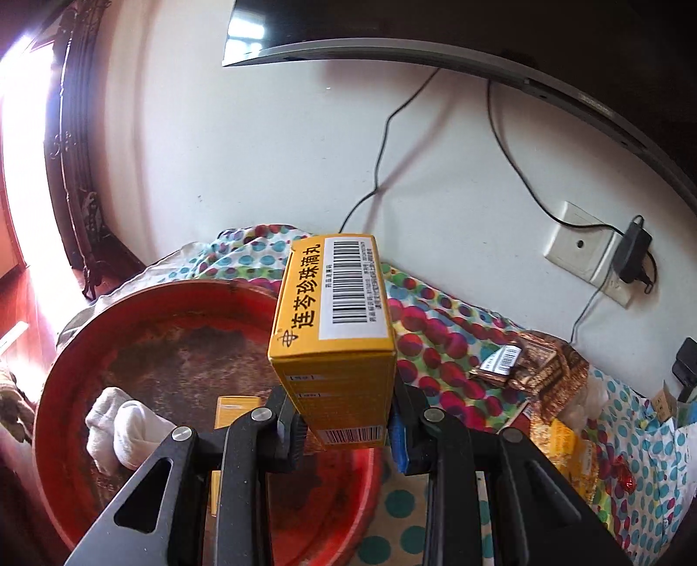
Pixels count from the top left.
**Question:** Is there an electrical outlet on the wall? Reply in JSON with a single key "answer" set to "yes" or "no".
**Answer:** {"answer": "yes"}

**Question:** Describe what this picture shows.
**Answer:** A black two-fingered gripper holds a yellow box with Chinese writing above a table with a round red tray, a bundled white cloth item and some wrappers, below a wall-mounted screen.

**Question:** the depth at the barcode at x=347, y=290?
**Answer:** Close to 7.3 centimeters.

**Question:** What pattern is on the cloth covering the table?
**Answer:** Colourful polka dots

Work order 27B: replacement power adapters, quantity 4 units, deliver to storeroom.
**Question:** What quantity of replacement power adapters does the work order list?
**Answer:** The work order lists 4 units.

